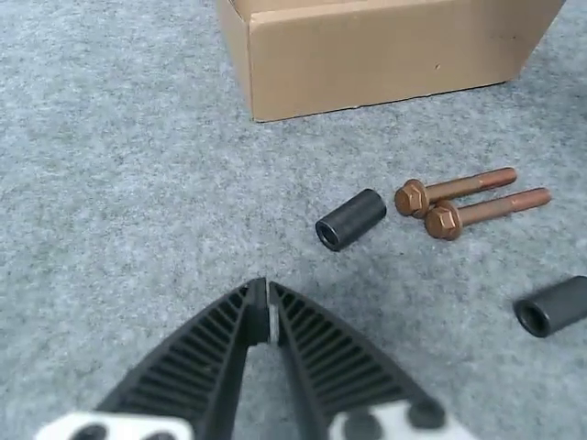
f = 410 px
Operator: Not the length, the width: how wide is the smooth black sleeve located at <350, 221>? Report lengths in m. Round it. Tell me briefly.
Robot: To grasp the smooth black sleeve located at <350, 221>, the gripper must open about 0.02 metres.
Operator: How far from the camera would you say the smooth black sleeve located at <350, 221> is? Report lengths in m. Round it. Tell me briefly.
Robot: The smooth black sleeve located at <350, 221> sits 0.20 metres from the camera.
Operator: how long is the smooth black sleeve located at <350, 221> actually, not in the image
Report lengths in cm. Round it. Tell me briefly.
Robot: The maximum extent of the smooth black sleeve located at <350, 221> is roughly 4 centimetres.
